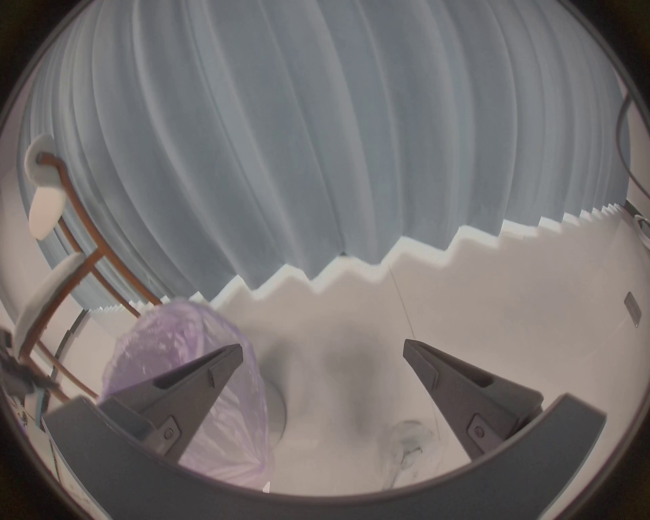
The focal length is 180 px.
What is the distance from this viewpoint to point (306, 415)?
25.2 centimetres

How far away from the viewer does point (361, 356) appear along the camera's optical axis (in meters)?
0.32

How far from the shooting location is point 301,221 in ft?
1.28

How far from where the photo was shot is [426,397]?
223 mm

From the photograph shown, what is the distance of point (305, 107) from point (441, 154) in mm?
297

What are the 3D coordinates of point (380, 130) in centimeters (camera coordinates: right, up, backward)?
(11.4, 26.1, -29.4)

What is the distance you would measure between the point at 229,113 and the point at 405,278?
0.56 meters

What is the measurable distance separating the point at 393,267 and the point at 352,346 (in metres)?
0.25

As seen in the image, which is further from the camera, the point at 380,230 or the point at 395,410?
the point at 380,230

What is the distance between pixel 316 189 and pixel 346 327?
32.2cm

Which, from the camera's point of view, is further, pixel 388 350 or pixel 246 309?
pixel 246 309

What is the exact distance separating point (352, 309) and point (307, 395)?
0.21 metres

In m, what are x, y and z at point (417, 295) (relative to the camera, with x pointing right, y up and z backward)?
(0.226, -0.083, -0.390)

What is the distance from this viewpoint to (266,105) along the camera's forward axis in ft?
0.83

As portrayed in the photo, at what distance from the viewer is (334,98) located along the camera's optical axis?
236 mm

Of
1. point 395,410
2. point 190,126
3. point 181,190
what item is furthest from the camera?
point 181,190

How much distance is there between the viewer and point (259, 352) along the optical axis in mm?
383

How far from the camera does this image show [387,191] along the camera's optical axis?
0.38 metres

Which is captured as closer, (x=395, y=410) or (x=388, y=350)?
(x=395, y=410)

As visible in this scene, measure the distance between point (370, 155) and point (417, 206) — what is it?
20.0cm

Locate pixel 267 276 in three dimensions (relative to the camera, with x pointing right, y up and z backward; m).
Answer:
(-0.177, -0.048, -0.539)

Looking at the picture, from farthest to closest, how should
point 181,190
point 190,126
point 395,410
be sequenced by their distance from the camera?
1. point 181,190
2. point 190,126
3. point 395,410

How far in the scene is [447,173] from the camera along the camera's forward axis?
12.06 inches
